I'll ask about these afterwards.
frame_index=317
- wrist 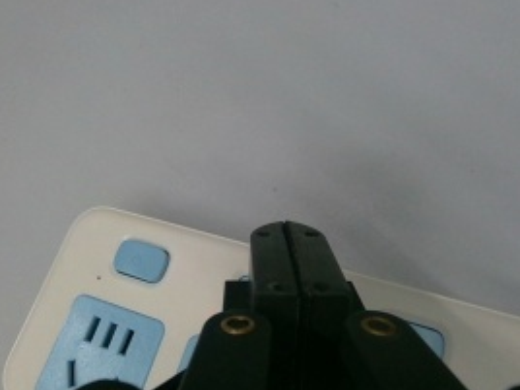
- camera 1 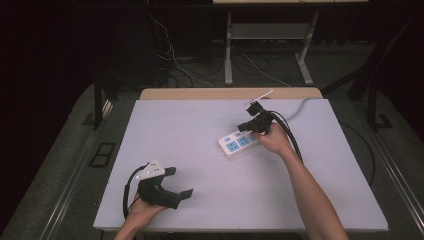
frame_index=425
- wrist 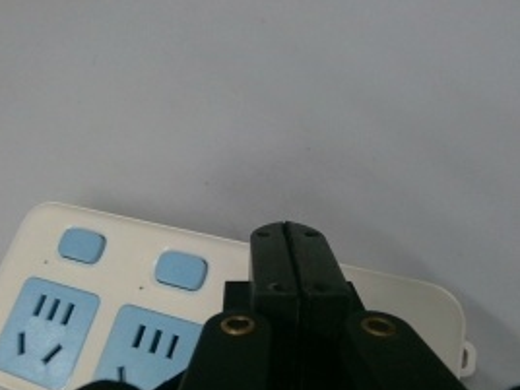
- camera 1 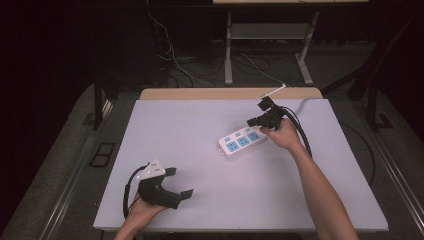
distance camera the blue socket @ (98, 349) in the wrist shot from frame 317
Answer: 5.1 inches.
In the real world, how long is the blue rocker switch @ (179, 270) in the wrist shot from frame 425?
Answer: 0.7 inches.
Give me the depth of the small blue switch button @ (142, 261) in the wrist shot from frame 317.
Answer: 5.4 inches.
